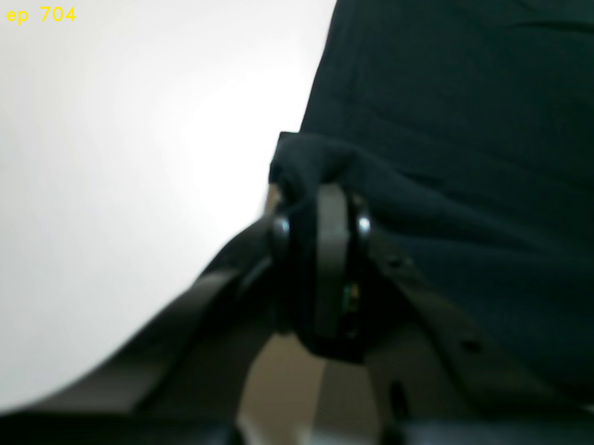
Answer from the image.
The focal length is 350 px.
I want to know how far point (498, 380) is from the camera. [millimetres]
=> about 52 mm
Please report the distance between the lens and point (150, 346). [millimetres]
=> about 60 mm
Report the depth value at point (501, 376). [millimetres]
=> about 53 mm
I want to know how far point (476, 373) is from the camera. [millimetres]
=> about 54 mm
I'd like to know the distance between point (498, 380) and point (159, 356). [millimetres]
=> about 54 mm
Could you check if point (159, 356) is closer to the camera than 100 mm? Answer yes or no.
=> yes
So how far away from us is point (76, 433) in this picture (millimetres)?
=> about 39 mm
